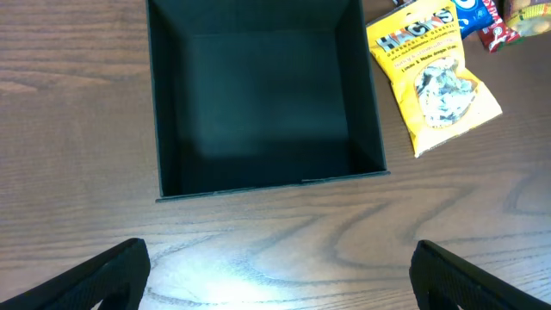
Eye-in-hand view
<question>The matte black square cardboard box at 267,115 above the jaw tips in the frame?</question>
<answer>yes</answer>
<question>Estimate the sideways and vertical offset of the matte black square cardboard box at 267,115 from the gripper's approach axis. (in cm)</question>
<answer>left by 1.1, down by 2.7</answer>
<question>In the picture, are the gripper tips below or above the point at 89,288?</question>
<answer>above</answer>
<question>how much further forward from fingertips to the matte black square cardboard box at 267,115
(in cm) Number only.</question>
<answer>23.2</answer>
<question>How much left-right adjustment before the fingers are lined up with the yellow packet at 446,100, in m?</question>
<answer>right by 0.188</answer>
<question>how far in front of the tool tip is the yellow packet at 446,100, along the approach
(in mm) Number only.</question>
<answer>233</answer>
